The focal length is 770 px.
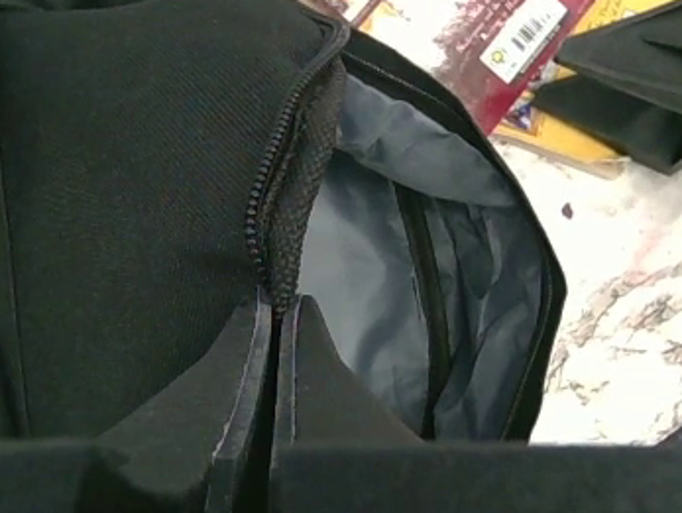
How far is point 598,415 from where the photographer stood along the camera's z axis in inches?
17.06

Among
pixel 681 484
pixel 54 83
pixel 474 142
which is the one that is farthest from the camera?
pixel 474 142

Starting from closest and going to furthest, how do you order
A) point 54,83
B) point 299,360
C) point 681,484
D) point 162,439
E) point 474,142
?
point 681,484 → point 162,439 → point 299,360 → point 54,83 → point 474,142

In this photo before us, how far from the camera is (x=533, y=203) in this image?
1.403 feet

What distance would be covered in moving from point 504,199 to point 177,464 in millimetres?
284

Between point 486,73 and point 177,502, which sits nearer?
point 177,502

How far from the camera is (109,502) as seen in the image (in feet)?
0.13

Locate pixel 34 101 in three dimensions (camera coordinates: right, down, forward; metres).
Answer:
(-0.114, -0.058, 0.280)

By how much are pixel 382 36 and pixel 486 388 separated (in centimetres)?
17.8

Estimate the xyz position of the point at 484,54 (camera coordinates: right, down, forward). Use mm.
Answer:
(74, -104, 392)

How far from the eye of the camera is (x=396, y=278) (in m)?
0.38

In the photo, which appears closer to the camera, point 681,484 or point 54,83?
point 681,484

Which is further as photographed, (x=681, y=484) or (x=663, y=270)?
(x=663, y=270)

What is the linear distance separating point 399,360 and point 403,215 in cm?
7.0

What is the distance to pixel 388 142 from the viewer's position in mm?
335

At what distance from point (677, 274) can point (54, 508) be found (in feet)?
1.53

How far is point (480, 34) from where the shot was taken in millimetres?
392

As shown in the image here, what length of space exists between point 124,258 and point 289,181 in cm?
10.6

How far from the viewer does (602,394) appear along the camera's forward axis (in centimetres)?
43.4

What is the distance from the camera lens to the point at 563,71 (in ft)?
1.32

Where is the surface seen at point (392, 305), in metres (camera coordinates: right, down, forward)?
(0.024, 0.023, 0.372)

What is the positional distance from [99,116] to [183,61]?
40mm

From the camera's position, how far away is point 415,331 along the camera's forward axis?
37.2 centimetres
